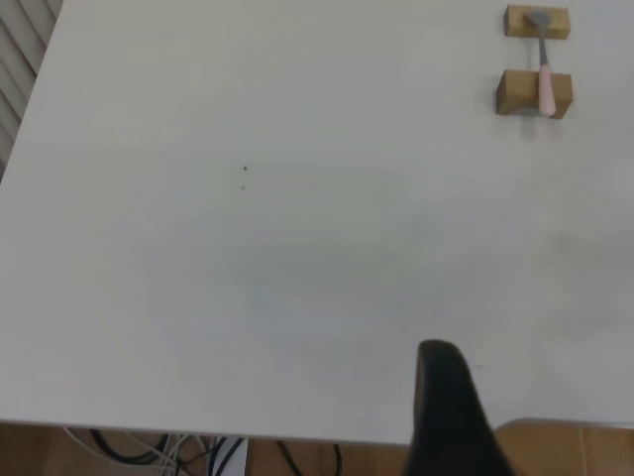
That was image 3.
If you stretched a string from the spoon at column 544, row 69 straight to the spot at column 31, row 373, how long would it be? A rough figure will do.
52 centimetres
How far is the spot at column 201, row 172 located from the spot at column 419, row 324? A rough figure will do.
25 centimetres
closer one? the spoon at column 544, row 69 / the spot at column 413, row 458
the spot at column 413, row 458
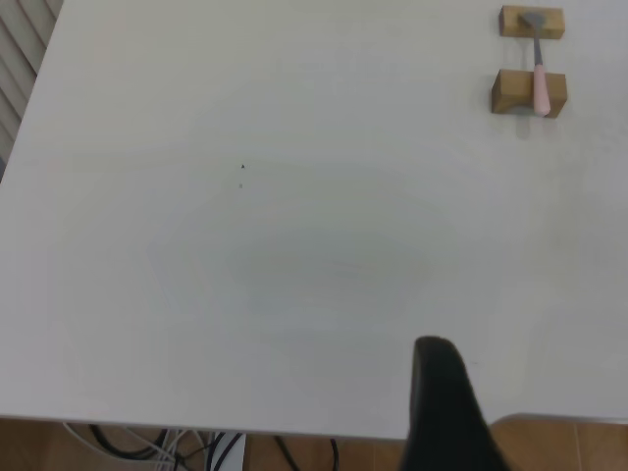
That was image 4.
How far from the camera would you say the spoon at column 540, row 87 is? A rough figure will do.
56 centimetres
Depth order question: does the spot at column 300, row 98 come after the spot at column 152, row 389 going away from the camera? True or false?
true
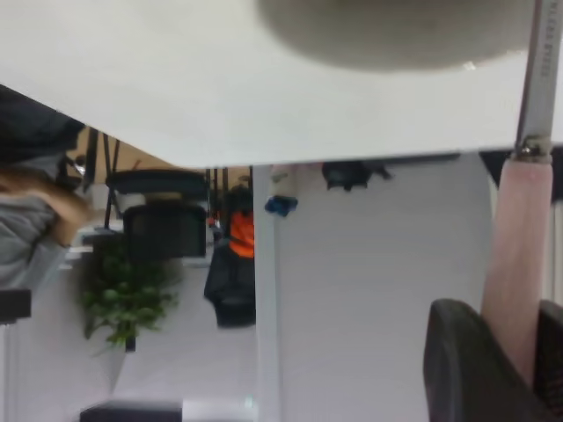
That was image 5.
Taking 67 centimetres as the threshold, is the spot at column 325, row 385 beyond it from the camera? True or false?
true
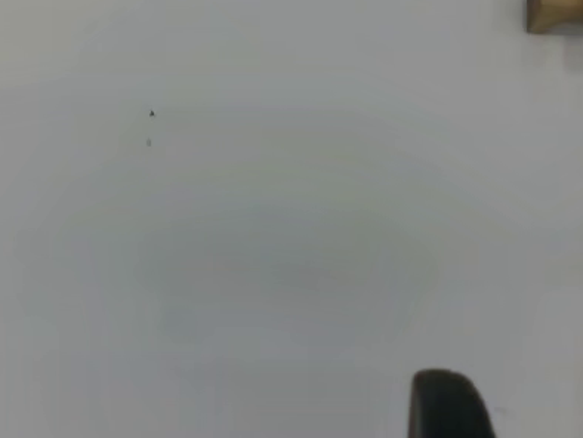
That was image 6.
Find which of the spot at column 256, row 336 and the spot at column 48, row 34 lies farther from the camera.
the spot at column 48, row 34
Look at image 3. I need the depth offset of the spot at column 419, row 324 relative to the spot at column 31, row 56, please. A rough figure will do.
-20 centimetres
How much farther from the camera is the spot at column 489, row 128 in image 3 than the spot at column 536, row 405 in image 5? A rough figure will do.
51 centimetres
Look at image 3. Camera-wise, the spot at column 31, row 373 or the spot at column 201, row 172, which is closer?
the spot at column 31, row 373
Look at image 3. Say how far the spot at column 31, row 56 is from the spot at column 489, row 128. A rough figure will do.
52 centimetres
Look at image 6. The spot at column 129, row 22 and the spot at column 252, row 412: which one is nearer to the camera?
the spot at column 252, row 412
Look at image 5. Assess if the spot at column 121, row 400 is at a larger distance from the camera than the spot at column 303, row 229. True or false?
true
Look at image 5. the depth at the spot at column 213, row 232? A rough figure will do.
336 centimetres
